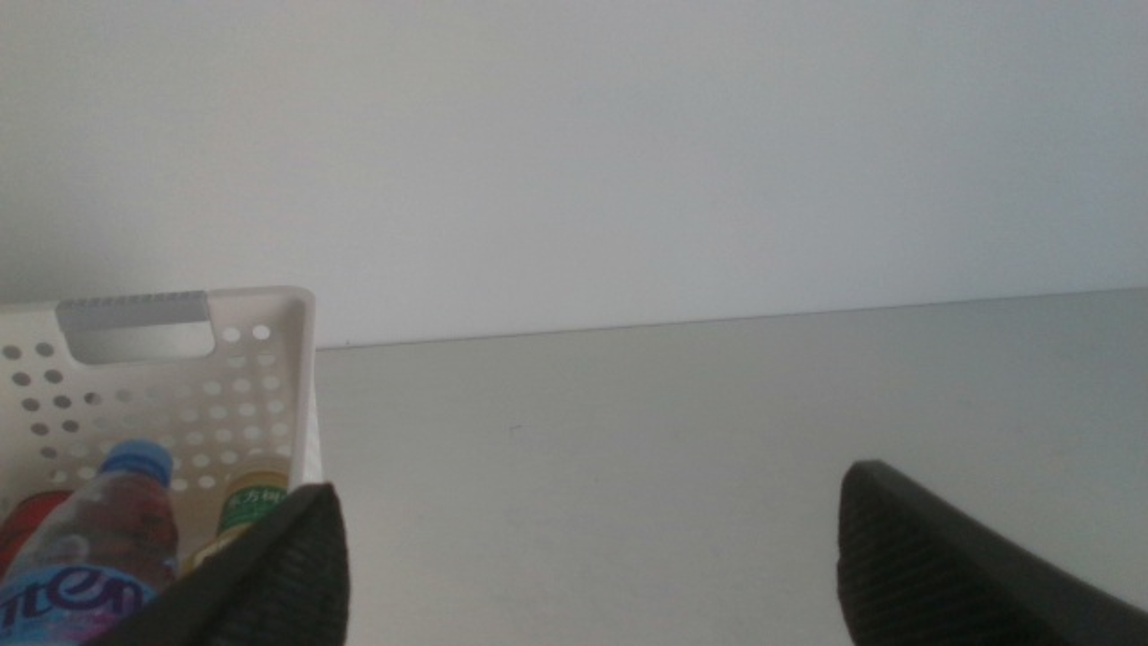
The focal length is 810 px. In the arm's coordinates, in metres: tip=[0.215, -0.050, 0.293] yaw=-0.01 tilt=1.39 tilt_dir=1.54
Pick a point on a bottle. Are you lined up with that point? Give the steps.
Bottle: at (94, 566)
Where the gripper would land, going straight down: below the picture
Gap right in the picture ≈ -0.185 m
Gap up in the picture ≈ 0.147 m
Picture right, in the arm's axes = (cos(yaw), sin(yaw)) = (cos(-0.01), sin(-0.01)) = (1.000, -0.010)
Picture up, in the arm's axes = (-sin(yaw), cos(yaw)) = (0.010, 1.000)
Move = gap right × picture right + gap up × picture up = -0.185 × (1.000, -0.010) + 0.147 × (0.010, 1.000) = (-0.184, 0.149) m
Target = tip + move = (0.215, -0.050) + (-0.184, 0.149) = (0.031, 0.099) m
Distance to move = √((-0.184)² + 0.149²) = 0.237 m
Lined up (within 0.02 m)? 0.237 ≥ 0.02, so no
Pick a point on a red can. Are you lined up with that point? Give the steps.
Red can: at (22, 517)
Where the gripper would land, going straight down: below the picture
Gap right in the picture ≈ -0.277 m
Gap up in the picture ≈ 0.230 m
Picture right, in the arm's axes = (cos(yaw), sin(yaw)) = (cos(-0.01), sin(-0.01)) = (1.000, -0.010)
Picture up, in the arm's axes = (-sin(yaw), cos(yaw)) = (0.010, 1.000)
Move = gap right × picture right + gap up × picture up = -0.277 × (1.000, -0.010) + 0.230 × (0.010, 1.000) = (-0.275, 0.233) m
Target = tip + move = (0.215, -0.050) + (-0.275, 0.233) = (-0.060, 0.183) m
Distance to move = √((-0.275)² + 0.233²) = 0.360 m
Lined up (within 0.02 m)? 0.360 ≥ 0.02, so no
